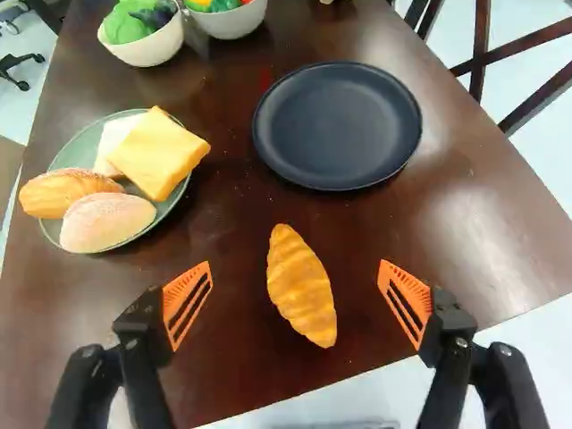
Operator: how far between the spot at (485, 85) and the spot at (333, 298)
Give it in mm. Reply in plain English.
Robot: The distance from the spot at (485, 85) to the spot at (333, 298) is 1791 mm.
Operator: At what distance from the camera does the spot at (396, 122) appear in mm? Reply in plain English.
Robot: The range from the camera to the spot at (396, 122) is 329 mm.
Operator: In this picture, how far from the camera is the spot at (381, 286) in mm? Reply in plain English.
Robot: The distance between the lens and the spot at (381, 286) is 181 mm.
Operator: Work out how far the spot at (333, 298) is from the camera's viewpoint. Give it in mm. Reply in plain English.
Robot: The z-distance from the camera to the spot at (333, 298) is 255 mm.
